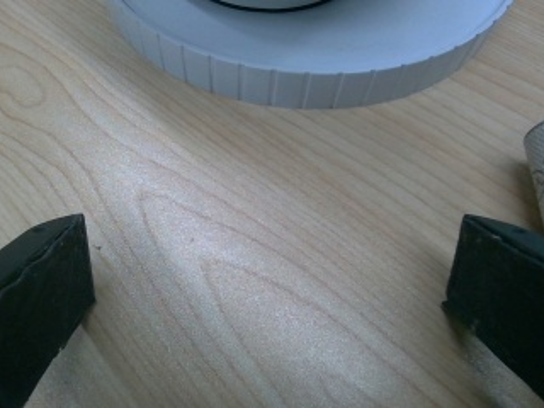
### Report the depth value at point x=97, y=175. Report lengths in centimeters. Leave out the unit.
10.7

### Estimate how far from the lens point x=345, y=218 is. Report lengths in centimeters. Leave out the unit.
10.7

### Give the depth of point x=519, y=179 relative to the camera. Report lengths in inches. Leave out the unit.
4.6

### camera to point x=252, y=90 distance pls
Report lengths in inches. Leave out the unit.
4.7

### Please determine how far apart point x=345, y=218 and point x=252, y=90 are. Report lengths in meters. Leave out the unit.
0.051

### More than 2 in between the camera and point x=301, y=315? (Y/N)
Y

